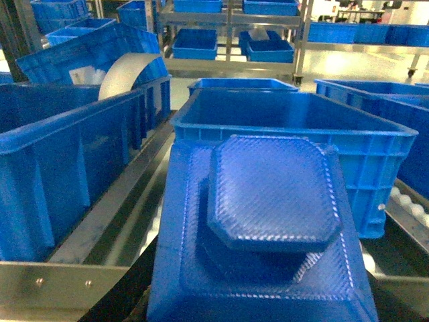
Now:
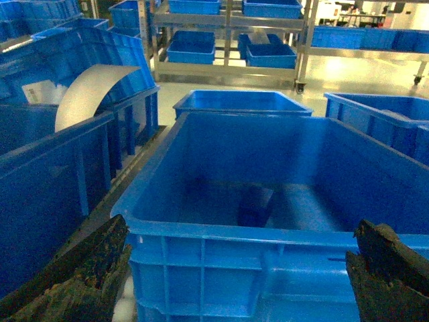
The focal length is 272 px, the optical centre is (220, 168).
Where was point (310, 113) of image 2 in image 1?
[296, 90]
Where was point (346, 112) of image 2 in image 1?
[331, 94]
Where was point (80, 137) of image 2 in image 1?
[124, 103]
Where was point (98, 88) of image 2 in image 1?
[132, 69]
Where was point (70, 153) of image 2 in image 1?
[118, 113]
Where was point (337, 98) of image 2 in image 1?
[323, 83]
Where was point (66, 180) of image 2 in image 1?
[116, 133]
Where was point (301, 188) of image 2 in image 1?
hidden
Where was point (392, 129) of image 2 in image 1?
[362, 102]
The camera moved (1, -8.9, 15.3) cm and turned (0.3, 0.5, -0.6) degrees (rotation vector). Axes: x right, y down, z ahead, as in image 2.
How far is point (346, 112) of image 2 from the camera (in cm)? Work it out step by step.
Same point in image 1: (331, 94)
Lens distortion: small
With the camera's turn undone = (331, 94) rotated by (-0.3, -0.5, 0.6) degrees = (329, 97)
Parallax in x = 329 - 346 = -17 px
Pixels from centre = 329 - 220 = 109 px
Depth = (focal length * move right - pixels from centre * move ahead) / parallax = (272 * 1 - 109 * 15.3) / (-17) = (272 - 1667.7) / (-17) = -1395.7 / (-17) = 82.1 cm
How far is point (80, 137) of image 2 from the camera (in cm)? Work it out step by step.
Same point in image 1: (124, 103)
Lens distortion: small
With the camera's turn undone = (124, 103) rotated by (-0.3, -0.5, 0.6) degrees = (122, 103)
Parallax in x = 122 - 80 = 42 px
Pixels from centre = 122 - 220 = -98 px
Depth = (focal length * move right - pixels from centre * move ahead) / parallax = (272 * 1 - (-98) * 15.3) / 42 = (272 - (-1499.4)) / 42 = 1771.4 / 42 = 42.2 cm
